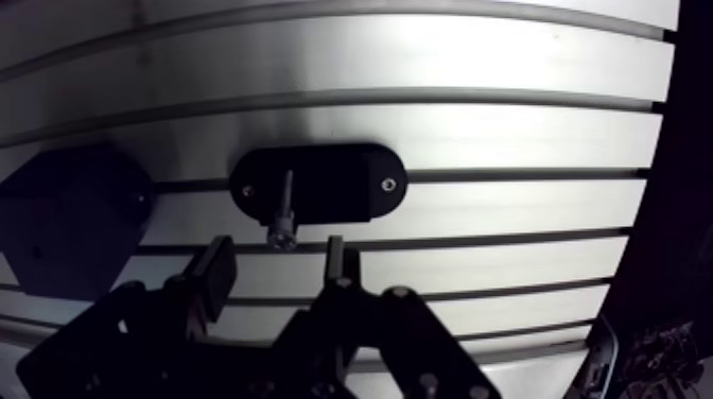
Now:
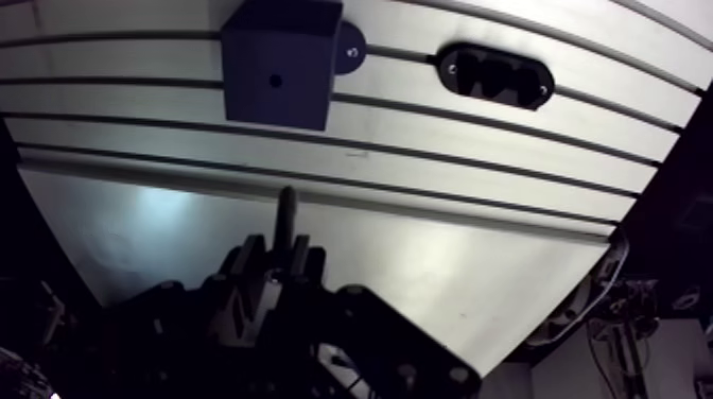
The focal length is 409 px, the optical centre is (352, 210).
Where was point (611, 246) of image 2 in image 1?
[591, 350]
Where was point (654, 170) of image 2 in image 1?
[624, 239]
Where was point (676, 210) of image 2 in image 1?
[694, 244]
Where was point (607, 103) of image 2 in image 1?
[516, 171]
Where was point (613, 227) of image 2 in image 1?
[589, 326]
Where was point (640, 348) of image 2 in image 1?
[690, 397]
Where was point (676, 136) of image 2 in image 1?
[641, 182]
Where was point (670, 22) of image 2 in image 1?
[572, 16]
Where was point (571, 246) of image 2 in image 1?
[531, 367]
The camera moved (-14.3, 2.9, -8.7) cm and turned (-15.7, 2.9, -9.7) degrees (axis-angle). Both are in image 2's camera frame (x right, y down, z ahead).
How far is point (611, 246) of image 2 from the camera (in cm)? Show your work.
Same point in image 1: (591, 350)
Lens distortion: too large to triangulate
Estimated depth ~ 44.8 cm
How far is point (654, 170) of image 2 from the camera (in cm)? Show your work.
Same point in image 1: (624, 239)
Lens distortion: too large to triangulate
Estimated depth ~ 36.3 cm
